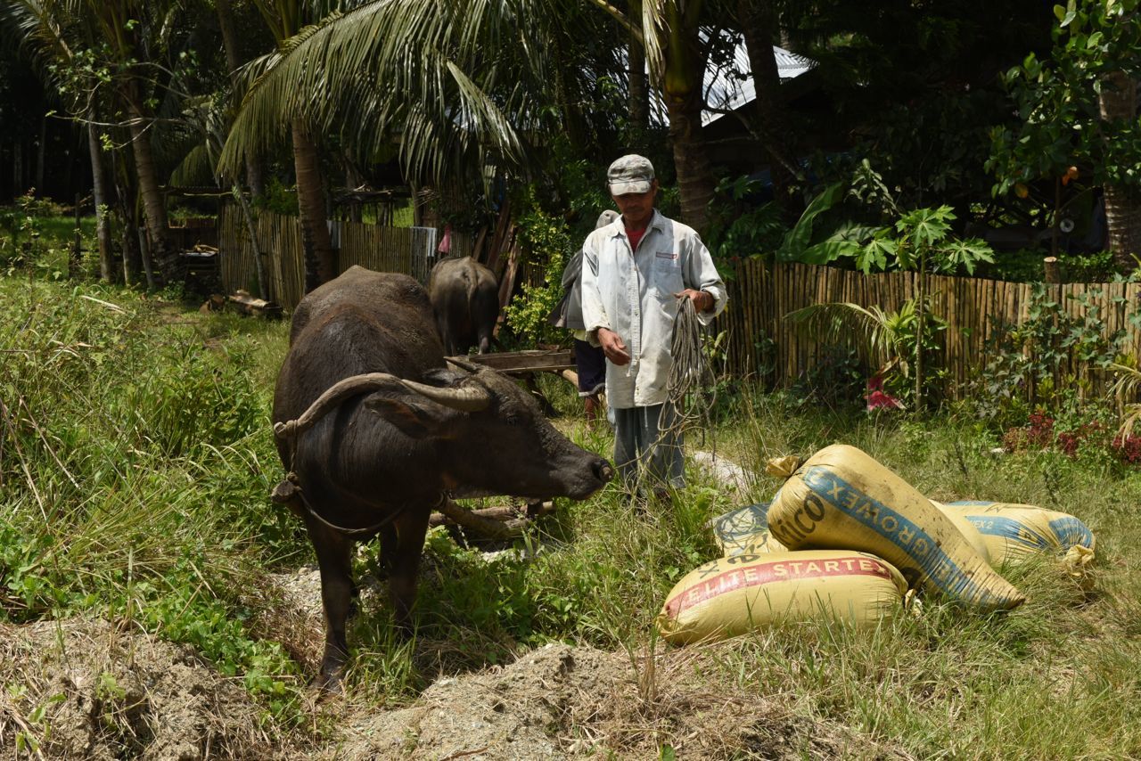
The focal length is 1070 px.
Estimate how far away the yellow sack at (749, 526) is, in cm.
516.4
